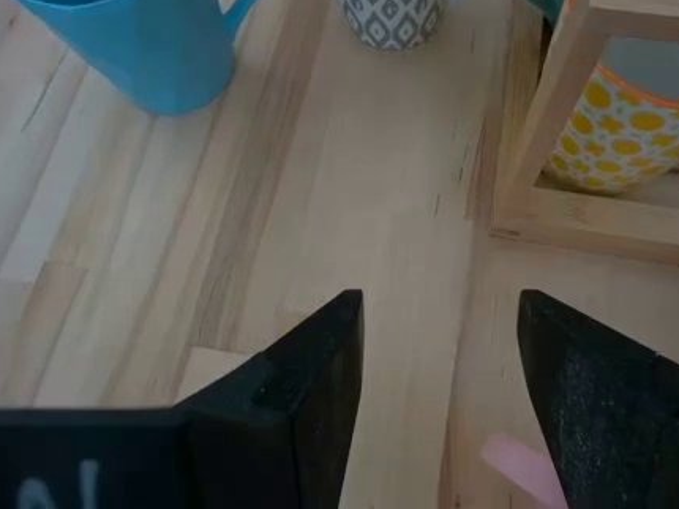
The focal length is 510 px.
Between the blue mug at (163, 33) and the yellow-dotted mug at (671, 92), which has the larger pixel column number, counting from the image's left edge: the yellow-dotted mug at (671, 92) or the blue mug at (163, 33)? the yellow-dotted mug
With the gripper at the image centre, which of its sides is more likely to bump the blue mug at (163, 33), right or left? left
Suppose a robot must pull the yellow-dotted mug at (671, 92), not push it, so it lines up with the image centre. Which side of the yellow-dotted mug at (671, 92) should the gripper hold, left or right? left
